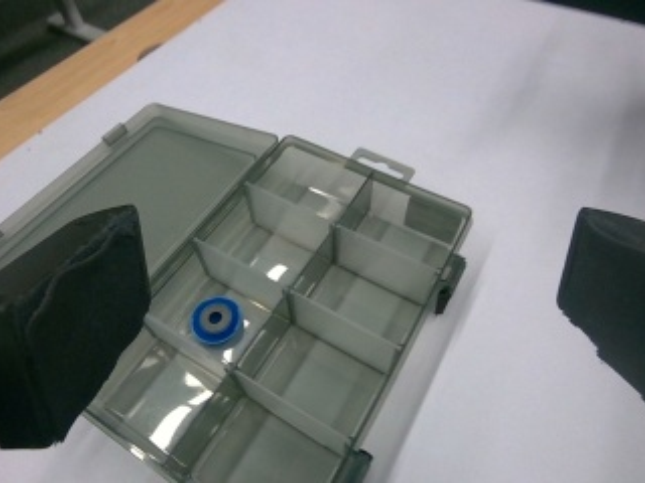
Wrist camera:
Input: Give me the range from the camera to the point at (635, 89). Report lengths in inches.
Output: 14.9 in.
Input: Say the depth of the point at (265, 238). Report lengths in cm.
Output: 29.3 cm.
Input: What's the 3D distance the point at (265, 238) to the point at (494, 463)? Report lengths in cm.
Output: 18.4 cm.
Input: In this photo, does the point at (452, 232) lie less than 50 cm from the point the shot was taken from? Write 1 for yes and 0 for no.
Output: 1
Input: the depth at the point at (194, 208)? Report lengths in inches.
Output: 11.9 in.
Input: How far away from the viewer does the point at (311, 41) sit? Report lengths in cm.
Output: 42.9 cm.
